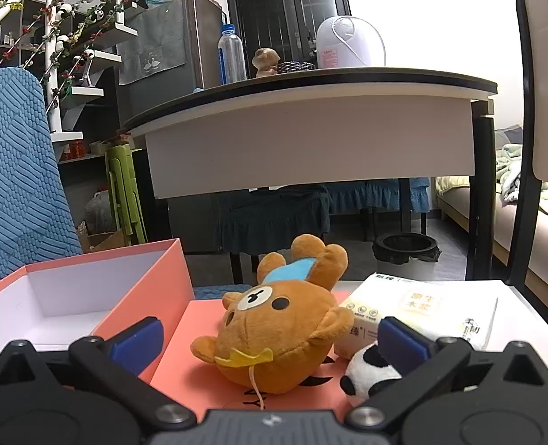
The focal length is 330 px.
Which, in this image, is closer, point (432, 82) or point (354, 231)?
point (432, 82)

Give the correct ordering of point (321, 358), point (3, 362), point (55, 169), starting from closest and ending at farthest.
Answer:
1. point (3, 362)
2. point (321, 358)
3. point (55, 169)

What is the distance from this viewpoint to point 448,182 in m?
1.687

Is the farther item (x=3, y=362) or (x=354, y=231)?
(x=354, y=231)

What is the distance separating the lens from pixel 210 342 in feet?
0.848

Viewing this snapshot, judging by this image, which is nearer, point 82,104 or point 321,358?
point 321,358

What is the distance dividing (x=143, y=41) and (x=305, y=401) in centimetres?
216.6

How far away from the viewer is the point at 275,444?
4.6 cm

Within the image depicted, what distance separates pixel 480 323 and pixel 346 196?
170.2 centimetres

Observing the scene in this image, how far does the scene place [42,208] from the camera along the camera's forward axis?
51.7cm

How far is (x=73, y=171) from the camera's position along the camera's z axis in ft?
6.942

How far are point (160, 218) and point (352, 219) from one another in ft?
5.090

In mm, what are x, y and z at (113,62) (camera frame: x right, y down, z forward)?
(-860, -879, 1484)

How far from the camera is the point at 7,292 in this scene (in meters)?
0.413

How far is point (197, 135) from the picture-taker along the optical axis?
61.5 cm

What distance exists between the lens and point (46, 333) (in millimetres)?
437

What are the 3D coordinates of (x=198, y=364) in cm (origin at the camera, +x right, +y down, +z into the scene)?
(-7.4, 13.8, 29.7)

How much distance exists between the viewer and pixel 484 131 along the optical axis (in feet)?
1.705

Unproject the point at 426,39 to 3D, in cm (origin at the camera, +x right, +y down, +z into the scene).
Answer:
(107.1, -130.8, 189.9)

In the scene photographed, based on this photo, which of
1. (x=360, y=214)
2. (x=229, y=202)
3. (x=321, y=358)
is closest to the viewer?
(x=321, y=358)

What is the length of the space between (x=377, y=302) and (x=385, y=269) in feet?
2.594

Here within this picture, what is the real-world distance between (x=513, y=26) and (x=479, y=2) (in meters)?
0.321

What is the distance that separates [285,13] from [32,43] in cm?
183.0
